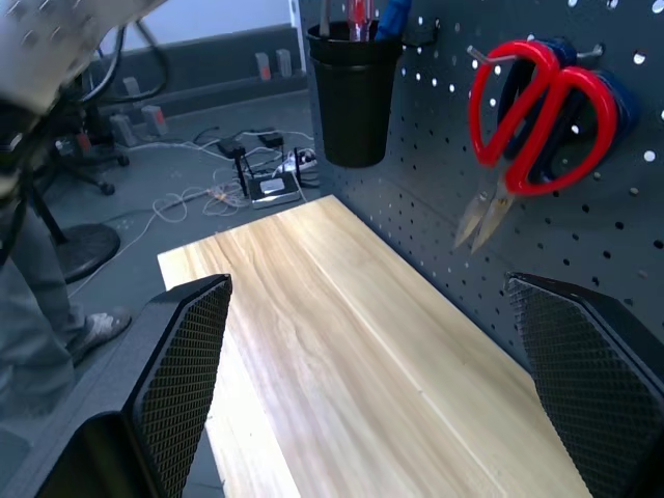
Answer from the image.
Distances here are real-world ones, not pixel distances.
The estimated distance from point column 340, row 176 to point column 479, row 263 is 29.9 centimeters.
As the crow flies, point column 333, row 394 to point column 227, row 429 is 10.0 centimeters.
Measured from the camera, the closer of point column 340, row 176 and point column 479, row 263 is point column 479, row 263.
